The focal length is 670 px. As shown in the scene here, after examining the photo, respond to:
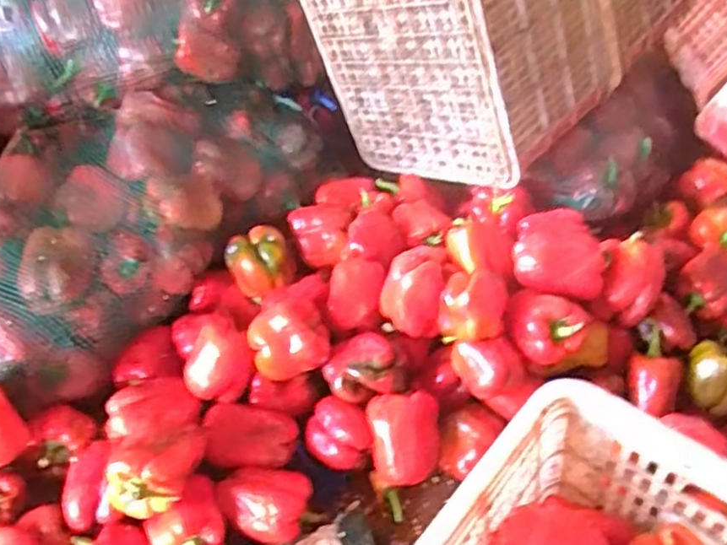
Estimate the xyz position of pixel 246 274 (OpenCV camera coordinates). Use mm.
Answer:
(-178, 3, 1037)

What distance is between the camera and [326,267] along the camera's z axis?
1.066m

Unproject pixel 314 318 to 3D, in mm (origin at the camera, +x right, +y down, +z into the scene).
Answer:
(-66, 62, 915)

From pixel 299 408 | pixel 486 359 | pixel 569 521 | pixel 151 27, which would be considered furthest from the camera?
pixel 151 27

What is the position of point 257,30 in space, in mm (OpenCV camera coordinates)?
(-175, -400, 1120)

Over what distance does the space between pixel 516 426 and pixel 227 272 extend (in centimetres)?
61.3

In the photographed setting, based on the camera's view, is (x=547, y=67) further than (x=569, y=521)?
Yes

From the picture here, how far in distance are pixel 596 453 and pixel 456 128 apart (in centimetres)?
56.3

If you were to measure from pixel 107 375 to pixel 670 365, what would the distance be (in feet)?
2.555

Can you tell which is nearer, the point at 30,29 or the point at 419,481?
the point at 419,481

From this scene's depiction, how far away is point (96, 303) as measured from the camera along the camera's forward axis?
0.953 metres

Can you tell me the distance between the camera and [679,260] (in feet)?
3.358

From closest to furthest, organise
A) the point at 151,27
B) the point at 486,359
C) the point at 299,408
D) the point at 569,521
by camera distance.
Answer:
the point at 569,521, the point at 486,359, the point at 299,408, the point at 151,27

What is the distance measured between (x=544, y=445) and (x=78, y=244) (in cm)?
69.2

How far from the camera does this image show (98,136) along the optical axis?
1.128 m

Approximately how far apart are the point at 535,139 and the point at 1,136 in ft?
2.835

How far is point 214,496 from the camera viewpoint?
2.722ft

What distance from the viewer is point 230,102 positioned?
3.758 feet

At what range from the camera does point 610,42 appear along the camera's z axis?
1.070 meters

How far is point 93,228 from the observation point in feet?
3.228

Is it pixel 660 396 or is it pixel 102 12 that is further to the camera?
pixel 102 12

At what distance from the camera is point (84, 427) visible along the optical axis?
0.898 m

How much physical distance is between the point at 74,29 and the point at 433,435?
804 mm
